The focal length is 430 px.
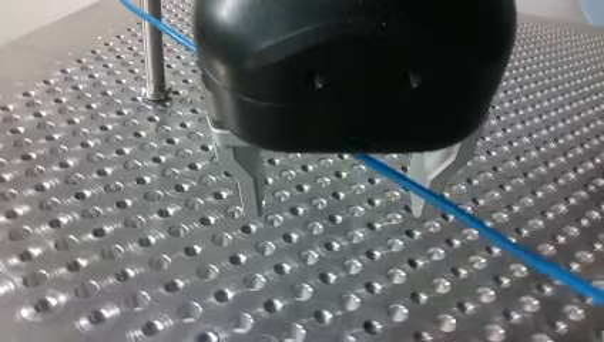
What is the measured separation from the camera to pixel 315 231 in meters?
0.212

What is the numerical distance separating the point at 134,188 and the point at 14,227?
5.2 centimetres

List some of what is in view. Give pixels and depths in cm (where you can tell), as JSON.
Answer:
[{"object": "table", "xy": [107, 235], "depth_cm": 18.8}, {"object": "upright post", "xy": [153, 49], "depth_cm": 26.8}, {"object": "blue cable", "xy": [462, 214]}]

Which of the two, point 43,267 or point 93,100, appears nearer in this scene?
point 43,267

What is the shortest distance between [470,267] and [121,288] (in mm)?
154

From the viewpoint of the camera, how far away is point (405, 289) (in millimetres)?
189

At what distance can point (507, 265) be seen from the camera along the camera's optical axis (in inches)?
8.29

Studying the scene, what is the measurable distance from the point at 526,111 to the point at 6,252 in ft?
1.213

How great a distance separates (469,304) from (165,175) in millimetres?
160

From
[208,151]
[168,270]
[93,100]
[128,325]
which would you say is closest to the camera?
[128,325]

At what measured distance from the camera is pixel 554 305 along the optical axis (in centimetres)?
19.5

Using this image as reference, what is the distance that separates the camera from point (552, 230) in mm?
238

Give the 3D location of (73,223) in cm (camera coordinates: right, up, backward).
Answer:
(-10.2, -1.7, -19.1)

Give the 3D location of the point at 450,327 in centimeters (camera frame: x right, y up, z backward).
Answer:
(5.8, -5.8, -17.6)

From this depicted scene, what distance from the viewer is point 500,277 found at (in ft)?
0.668

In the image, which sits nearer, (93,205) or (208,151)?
(93,205)

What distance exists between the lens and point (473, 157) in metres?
0.290

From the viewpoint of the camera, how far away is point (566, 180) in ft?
0.928
